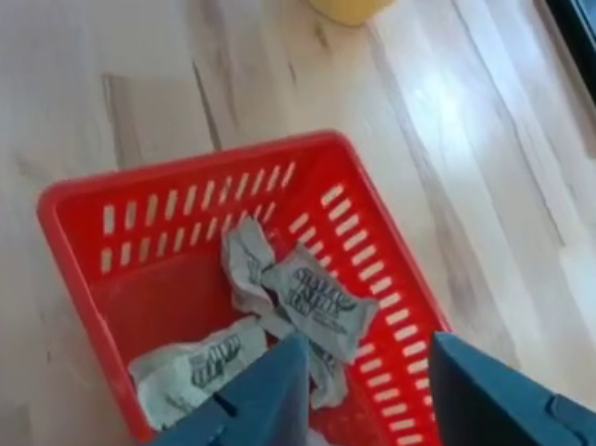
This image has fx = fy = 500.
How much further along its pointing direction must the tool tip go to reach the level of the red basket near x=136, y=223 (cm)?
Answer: 6.6 cm
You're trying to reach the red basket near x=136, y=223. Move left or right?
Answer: left
